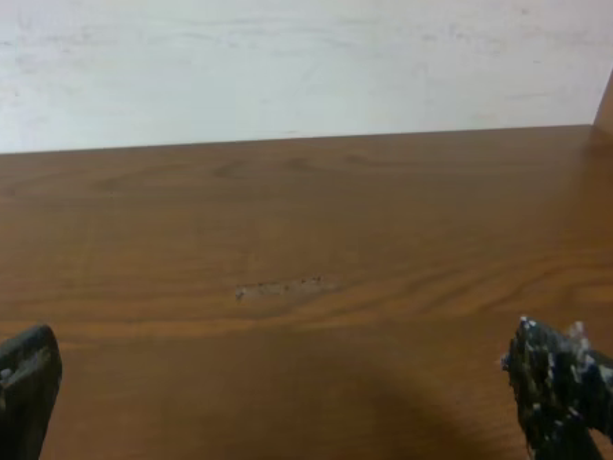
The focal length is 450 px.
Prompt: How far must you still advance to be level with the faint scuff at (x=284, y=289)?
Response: 22.5 centimeters.

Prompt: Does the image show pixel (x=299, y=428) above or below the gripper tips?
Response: Below.

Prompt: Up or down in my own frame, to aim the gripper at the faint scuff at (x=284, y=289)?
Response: Down.

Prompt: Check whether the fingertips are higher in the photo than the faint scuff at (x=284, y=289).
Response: No.

